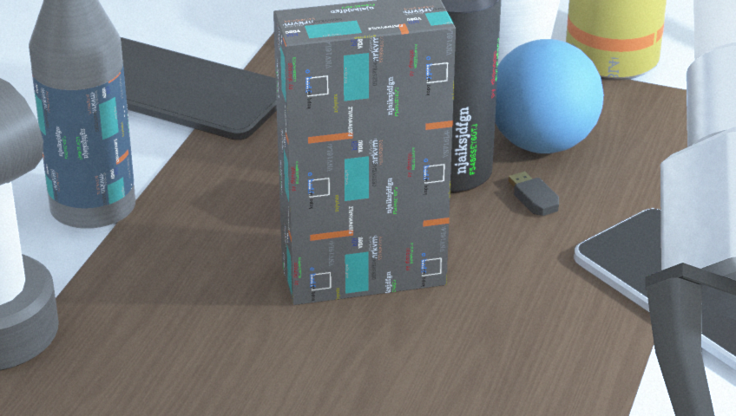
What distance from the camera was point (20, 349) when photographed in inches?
36.31

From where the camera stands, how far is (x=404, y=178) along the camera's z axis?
94.0 centimetres

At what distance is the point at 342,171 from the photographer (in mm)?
929

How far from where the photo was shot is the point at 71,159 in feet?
3.30

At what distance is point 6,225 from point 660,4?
1.589 ft

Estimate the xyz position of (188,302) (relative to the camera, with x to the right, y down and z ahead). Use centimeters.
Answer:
(-10.2, 5.4, 97.8)

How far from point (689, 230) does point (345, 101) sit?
0.29 meters

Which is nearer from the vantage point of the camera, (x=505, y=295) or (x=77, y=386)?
(x=77, y=386)

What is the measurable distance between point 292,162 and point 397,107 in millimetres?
64

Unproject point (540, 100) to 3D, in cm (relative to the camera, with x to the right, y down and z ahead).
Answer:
(10.6, -6.6, 105.7)

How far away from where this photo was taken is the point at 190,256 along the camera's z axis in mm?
1013

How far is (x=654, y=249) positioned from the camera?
1006mm

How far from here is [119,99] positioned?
100.2 cm

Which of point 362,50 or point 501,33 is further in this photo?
point 501,33

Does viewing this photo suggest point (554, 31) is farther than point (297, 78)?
Yes

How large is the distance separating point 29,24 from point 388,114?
0.43m

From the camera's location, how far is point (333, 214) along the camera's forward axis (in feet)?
3.10

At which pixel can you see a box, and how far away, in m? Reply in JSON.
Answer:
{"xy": [364, 146], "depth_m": 0.923}

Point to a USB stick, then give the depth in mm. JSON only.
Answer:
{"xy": [535, 194], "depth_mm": 1050}
